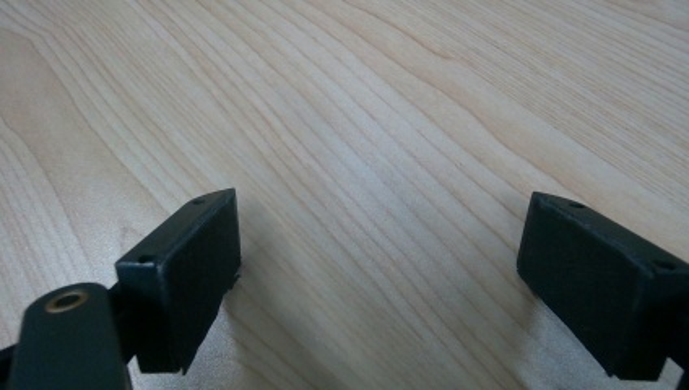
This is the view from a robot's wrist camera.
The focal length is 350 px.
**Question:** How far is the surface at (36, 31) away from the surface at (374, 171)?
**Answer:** They're about 15.7cm apart.

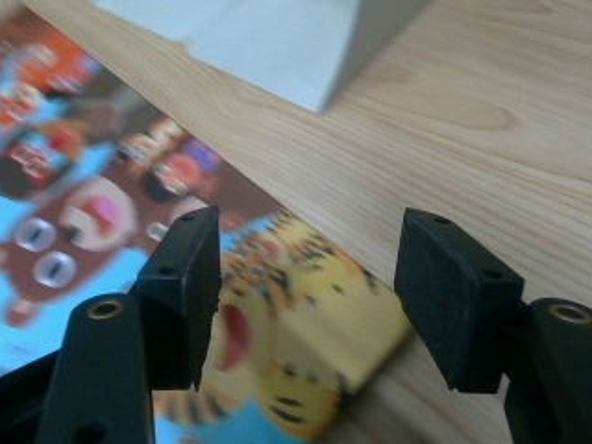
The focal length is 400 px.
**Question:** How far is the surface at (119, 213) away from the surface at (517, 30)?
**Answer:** They're about 17.0cm apart.

